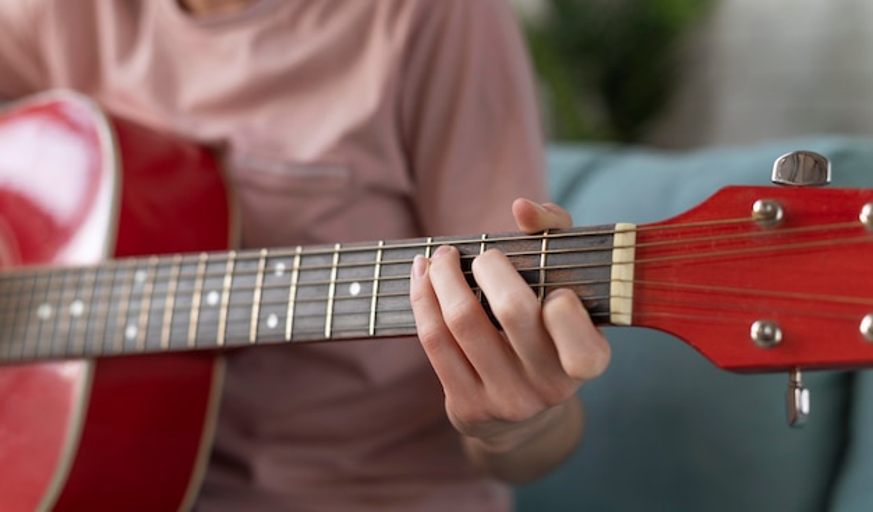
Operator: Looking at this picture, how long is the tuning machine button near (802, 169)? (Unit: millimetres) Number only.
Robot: 24
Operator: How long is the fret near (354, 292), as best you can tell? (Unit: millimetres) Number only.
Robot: 46
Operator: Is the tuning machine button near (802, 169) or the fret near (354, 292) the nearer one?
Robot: tuning machine button
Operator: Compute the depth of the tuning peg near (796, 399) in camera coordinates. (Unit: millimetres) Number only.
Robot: 617
